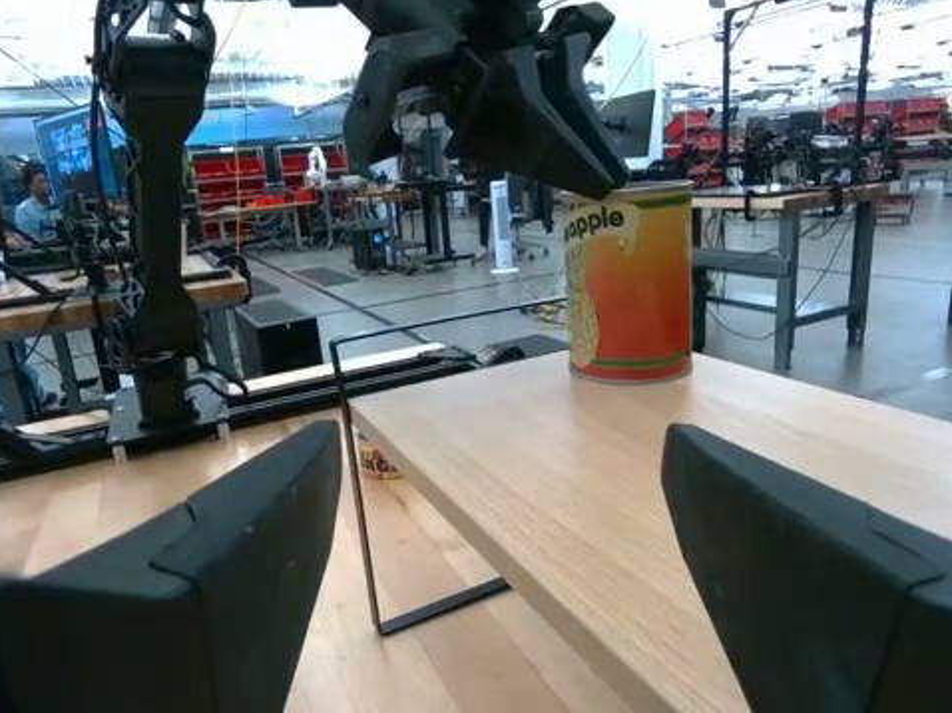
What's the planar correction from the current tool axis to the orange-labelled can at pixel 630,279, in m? Right 0.087m, then down 0.024m.
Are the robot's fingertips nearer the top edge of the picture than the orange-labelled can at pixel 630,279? No.
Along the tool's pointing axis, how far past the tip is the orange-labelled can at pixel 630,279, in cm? About 22.9cm.
